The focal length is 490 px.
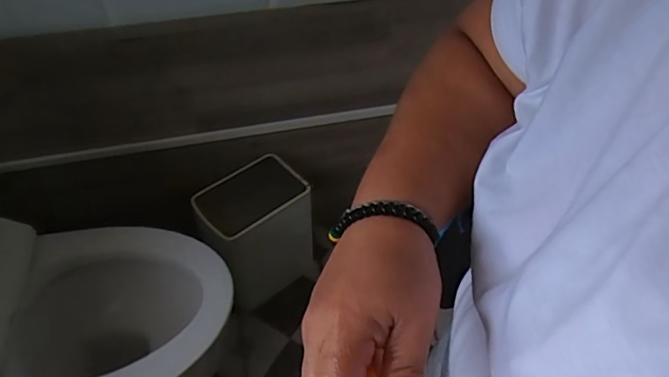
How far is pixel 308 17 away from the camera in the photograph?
0.972 metres

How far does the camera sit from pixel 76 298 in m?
0.867

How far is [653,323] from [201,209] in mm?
960

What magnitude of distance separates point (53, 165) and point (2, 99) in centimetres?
16.8

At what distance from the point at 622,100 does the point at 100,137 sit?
3.455ft

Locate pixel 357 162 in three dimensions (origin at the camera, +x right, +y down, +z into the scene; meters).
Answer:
(0.062, -0.070, 1.317)

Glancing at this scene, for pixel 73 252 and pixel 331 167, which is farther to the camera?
pixel 331 167

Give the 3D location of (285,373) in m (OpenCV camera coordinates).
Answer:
(-0.114, 0.435, 1.156)

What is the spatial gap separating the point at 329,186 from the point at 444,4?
20.91 inches

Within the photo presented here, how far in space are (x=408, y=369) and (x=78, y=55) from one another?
920 millimetres

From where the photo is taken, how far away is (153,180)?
116.5cm

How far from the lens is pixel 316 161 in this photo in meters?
1.252

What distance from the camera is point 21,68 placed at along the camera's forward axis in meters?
0.915

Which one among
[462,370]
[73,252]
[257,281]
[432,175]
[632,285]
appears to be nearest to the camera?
[632,285]

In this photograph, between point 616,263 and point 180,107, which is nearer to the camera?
point 616,263

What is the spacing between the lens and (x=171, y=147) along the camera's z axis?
1.125 metres

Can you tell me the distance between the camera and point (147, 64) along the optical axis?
37.77 inches

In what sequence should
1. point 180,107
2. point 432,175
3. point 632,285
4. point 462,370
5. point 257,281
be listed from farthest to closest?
point 257,281 → point 180,107 → point 462,370 → point 432,175 → point 632,285

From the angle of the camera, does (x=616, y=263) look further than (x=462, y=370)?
No

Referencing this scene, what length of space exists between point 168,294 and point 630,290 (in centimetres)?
88.5

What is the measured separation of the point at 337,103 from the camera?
1164 millimetres

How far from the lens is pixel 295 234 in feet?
3.964

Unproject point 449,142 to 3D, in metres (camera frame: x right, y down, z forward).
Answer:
(0.069, -0.028, 0.298)
